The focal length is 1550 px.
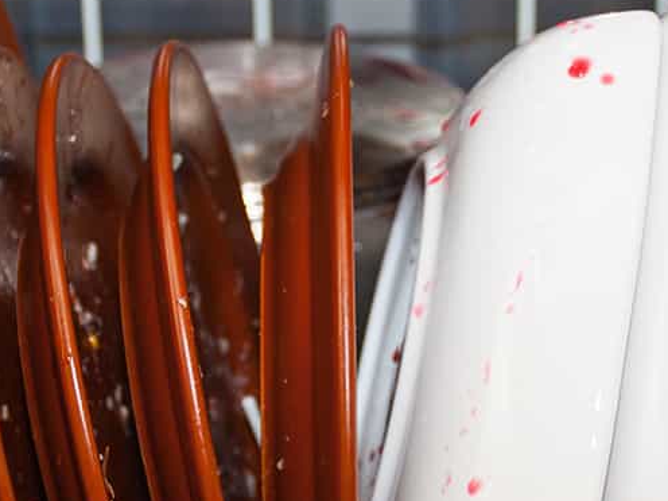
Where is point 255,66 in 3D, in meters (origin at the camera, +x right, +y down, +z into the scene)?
(-0.05, -0.12, 1.02)

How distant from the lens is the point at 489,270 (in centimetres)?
50

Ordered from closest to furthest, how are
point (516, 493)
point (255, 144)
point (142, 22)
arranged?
1. point (516, 493)
2. point (255, 144)
3. point (142, 22)

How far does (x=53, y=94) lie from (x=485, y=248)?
0.19 m

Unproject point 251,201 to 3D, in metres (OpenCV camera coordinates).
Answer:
(-0.04, -0.03, 0.84)

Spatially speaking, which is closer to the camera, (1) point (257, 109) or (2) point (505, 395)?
(2) point (505, 395)

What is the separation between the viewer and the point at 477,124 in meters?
0.55

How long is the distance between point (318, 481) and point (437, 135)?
1.14 ft

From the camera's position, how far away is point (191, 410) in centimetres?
51

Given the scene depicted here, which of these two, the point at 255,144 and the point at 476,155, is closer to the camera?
the point at 476,155

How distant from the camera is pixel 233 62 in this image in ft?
3.37

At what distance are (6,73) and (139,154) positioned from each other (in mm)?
124

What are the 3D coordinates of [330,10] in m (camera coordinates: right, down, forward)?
(0.00, -0.19, 1.20)

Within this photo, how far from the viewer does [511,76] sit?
547mm

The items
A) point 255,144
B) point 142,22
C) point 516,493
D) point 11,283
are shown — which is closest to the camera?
point 516,493

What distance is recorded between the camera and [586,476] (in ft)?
1.58

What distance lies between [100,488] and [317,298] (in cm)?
10

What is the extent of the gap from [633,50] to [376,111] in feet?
1.29

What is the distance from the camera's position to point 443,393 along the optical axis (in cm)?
51

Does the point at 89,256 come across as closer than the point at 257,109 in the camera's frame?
Yes

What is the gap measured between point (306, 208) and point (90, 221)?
0.14 meters

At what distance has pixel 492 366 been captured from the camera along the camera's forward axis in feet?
1.63

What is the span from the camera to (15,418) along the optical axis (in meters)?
0.63
